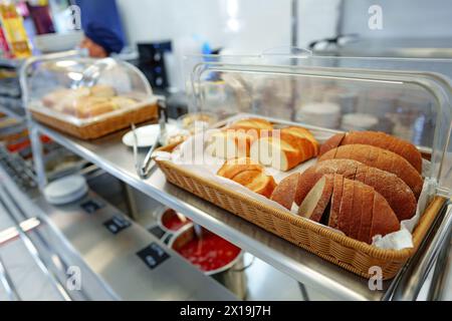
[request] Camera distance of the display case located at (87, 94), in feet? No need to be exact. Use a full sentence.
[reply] The display case located at (87, 94) appears at a camera distance of 4 feet.
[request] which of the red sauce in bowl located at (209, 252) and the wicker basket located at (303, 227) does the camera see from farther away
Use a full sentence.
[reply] When the red sauce in bowl located at (209, 252) and the wicker basket located at (303, 227) are compared by camera distance, the farther is the red sauce in bowl.
